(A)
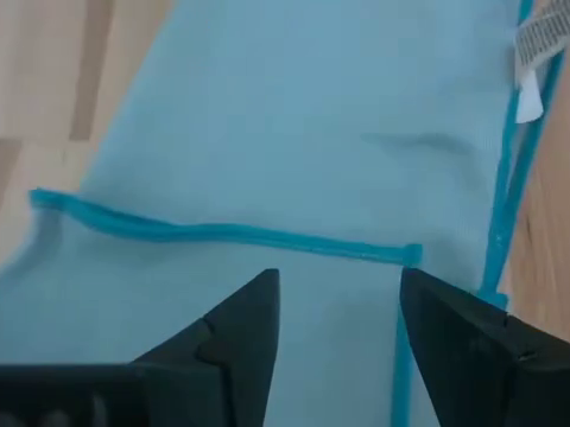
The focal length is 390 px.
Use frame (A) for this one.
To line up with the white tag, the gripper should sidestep right.
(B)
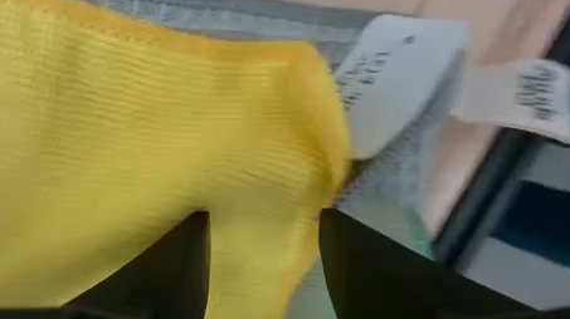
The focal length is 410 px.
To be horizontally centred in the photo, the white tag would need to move left.
